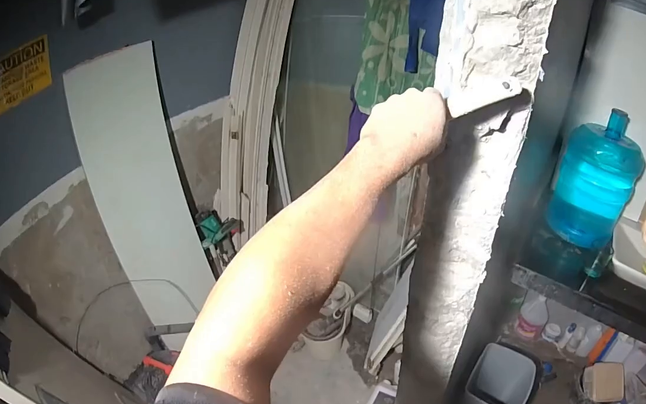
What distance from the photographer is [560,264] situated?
3.333 feet

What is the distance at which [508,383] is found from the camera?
126.8 cm

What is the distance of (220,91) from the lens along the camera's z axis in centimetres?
180.6

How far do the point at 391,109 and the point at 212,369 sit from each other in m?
0.304

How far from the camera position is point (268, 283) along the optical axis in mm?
253

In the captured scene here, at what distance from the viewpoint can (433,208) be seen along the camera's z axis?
60.9 cm

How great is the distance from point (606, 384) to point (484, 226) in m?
1.379

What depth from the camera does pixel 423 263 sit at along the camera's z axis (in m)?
0.659

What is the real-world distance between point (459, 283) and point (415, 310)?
0.476 feet

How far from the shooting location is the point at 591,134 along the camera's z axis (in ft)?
2.965

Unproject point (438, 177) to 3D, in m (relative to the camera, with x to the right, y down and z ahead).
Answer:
(0.187, -0.044, 0.578)

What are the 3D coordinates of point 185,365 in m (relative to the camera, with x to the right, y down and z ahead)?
(-0.105, 0.107, 0.229)

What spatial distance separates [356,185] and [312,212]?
0.168ft

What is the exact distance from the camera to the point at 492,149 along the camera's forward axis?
0.498m

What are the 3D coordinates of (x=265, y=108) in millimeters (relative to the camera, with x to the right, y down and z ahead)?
(-320, -499, 1880)

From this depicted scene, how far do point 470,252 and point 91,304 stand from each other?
1.820m

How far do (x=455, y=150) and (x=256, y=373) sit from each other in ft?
1.437

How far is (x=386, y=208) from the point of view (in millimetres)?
1868
